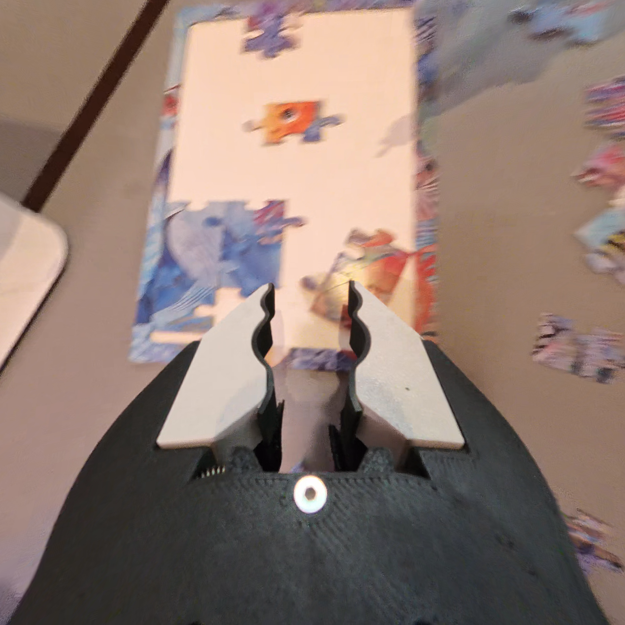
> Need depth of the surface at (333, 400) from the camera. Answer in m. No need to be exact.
Around 0.18 meters.
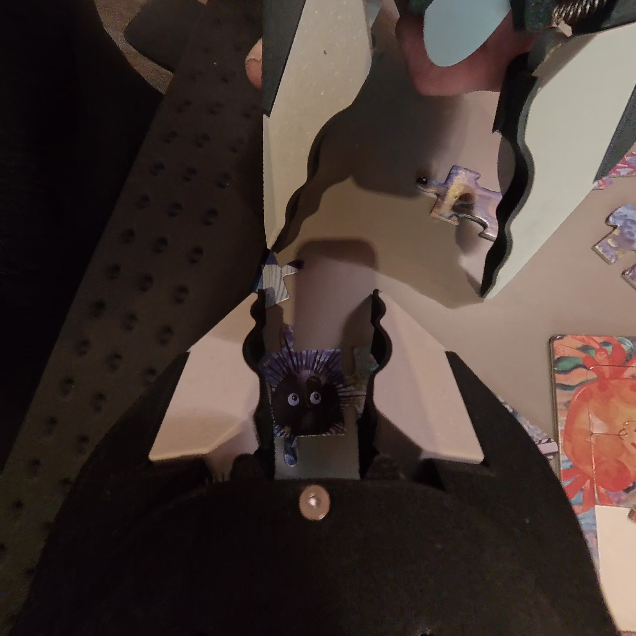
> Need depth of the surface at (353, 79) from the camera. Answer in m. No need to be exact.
Around 0.09 meters.
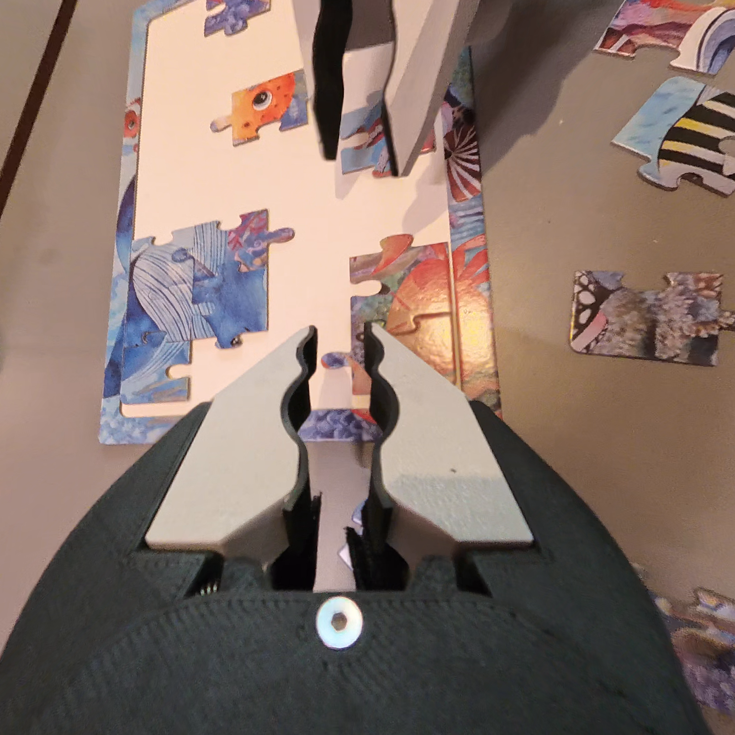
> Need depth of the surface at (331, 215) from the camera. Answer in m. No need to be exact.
Around 0.19 meters.
